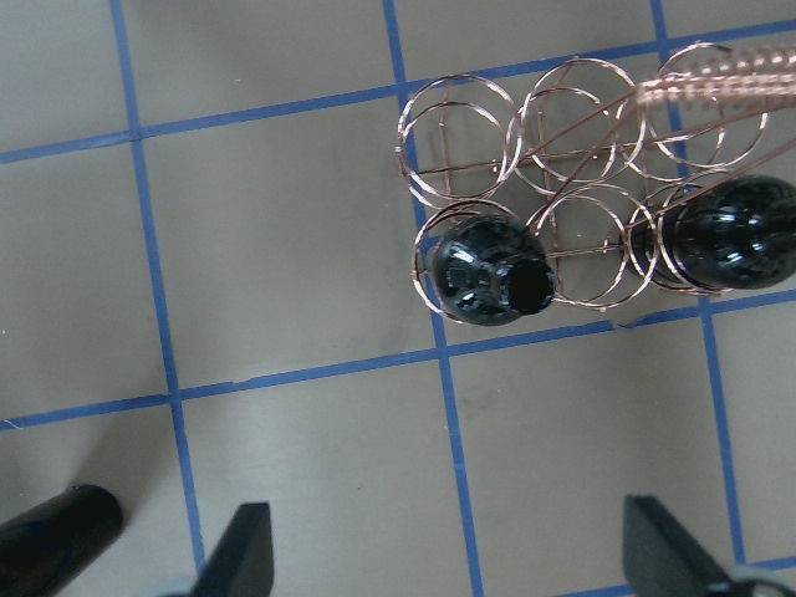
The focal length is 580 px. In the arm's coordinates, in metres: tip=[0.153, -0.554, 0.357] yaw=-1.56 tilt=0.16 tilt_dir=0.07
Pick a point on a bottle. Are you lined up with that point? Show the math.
Bottle: pixel (493, 276)
Where the gripper would land: (420, 383)
Offset right in the image ≈ 0.033 m
Offset up in the image ≈ 0.074 m
Image right, in the arm's axes = (cos(yaw), sin(yaw)) = (cos(-1.56), sin(-1.56)) = (0.011, -1.000)
Image up, in the arm's axes = (-sin(yaw), cos(yaw)) = (1.000, 0.011)
Move = offset right × image right + offset up × image up = 0.033 × (0.011, -1.000) + 0.074 × (1.000, 0.011) = (0.074, -0.032) m
New position = tip + move = (0.153, -0.554) + (0.074, -0.032) = (0.227, -0.586) m
Length of the move = √(0.074² + (-0.032)²) = 0.081 m
Lined up (within 0.02 m)? 0.081 ≥ 0.02, so no
